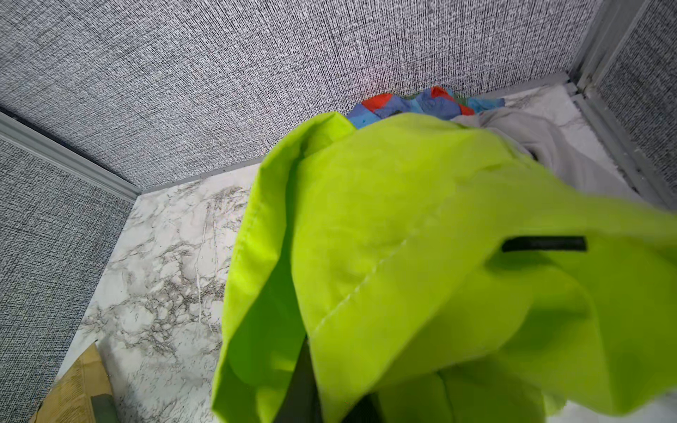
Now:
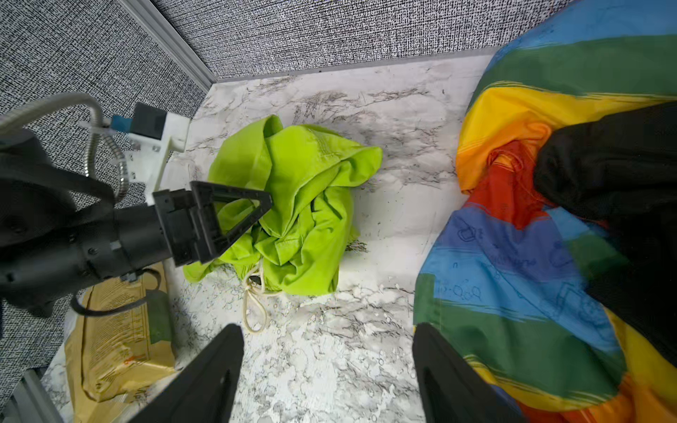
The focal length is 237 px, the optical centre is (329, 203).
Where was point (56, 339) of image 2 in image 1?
out of view
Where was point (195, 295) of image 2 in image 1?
[139, 386]
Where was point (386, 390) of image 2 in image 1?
hidden
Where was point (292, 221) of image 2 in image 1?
moved
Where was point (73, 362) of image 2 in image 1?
out of view
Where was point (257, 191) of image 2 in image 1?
moved
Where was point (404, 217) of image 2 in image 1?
hidden
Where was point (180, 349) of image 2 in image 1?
out of view
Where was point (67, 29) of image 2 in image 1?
out of view
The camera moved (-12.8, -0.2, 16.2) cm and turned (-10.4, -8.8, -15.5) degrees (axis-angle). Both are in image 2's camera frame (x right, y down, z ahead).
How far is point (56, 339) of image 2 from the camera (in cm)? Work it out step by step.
Same point in image 1: out of view, so can't triangulate
Depth by eye ≈ 49.2 cm
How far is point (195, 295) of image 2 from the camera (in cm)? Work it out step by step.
Same point in image 1: (139, 386)
Lens distortion: small, but non-square pixels can throw off triangulation
Depth by eye ≈ 38.8 cm
